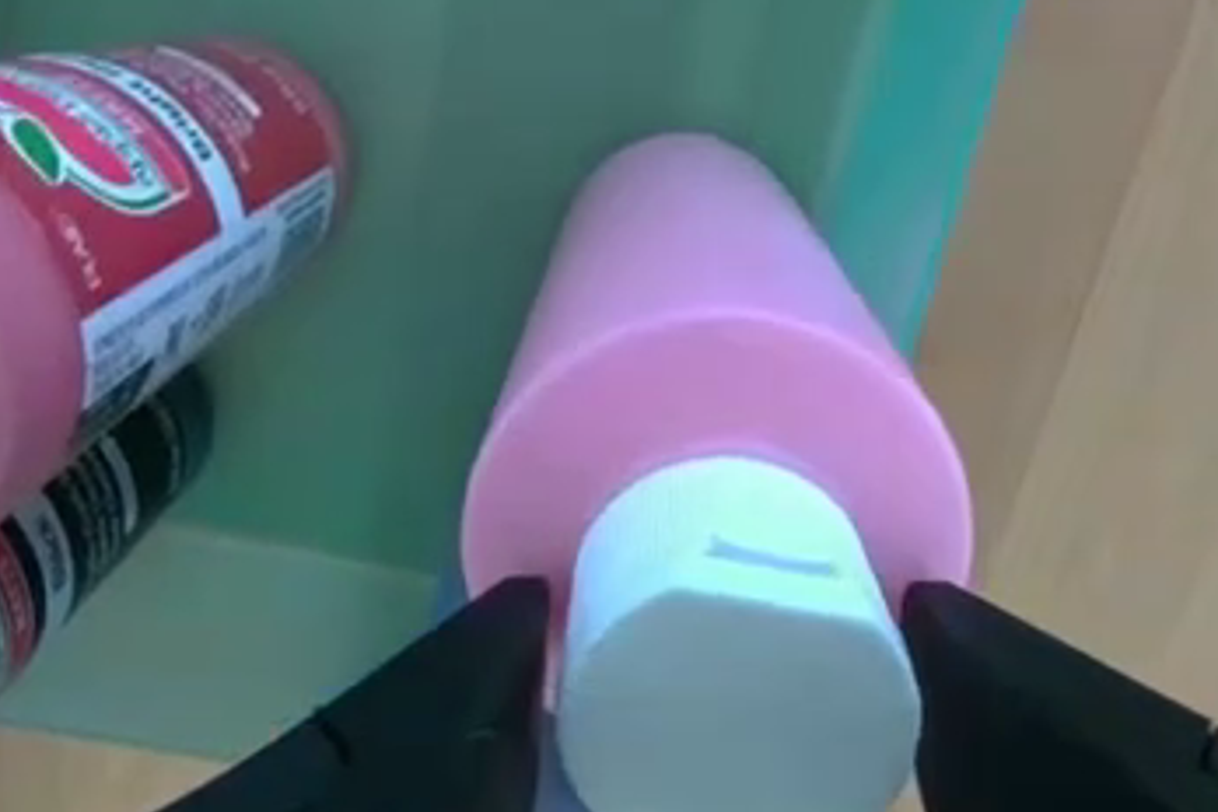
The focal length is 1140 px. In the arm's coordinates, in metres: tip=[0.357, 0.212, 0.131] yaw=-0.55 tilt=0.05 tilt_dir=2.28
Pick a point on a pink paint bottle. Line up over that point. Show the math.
Pink paint bottle: pixel (719, 470)
Going straight down, the gripper lands at: (720, 628)
Offset right in the image: about 0.000 m
Offset up in the image: about 0.016 m
Image right, in the arm's axes = (cos(yaw), sin(yaw)) = (cos(-0.55), sin(-0.55)) = (0.853, -0.523)
Image up, in the arm's axes = (-sin(yaw), cos(yaw)) = (0.523, 0.853)
Move = offset right * image right + offset up * image up = 0.000 * (0.853, -0.523) + 0.016 * (0.523, 0.853) = (0.008, 0.014) m
New position = tip + move = (0.357, 0.212) + (0.008, 0.014) = (0.365, 0.226) m
Distance to move = sqrt(0.008^2 + 0.014^2) = 0.016 m
Lined up before moving (within 0.02 m)? 0.016 < 0.02, so yes
